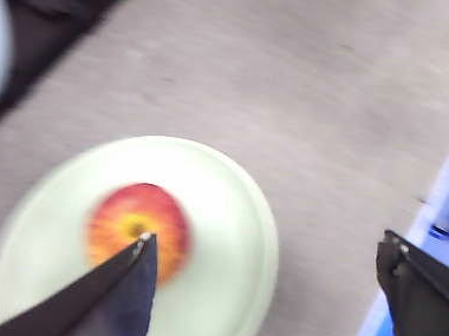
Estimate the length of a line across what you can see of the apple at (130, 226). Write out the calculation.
Physical size: about 7.1 cm
Edge pixels: (91, 214), (189, 244)
Size in pixels = sqrt((189 - 91)^2 + (244 - 214)^2) = 102 px
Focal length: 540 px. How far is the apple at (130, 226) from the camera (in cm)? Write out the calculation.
Distance = focal length * physical size / size in pixels = 540 * 7.1 / 102 = 37.6 cm
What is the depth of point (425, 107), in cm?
44.7
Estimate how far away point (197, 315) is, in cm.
37.9
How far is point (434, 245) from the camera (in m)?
0.390
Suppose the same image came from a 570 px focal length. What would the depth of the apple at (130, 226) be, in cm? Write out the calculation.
Distance = focal length * physical size / size in pixels = 570 * 7.1 / 102 = 39.7 cm
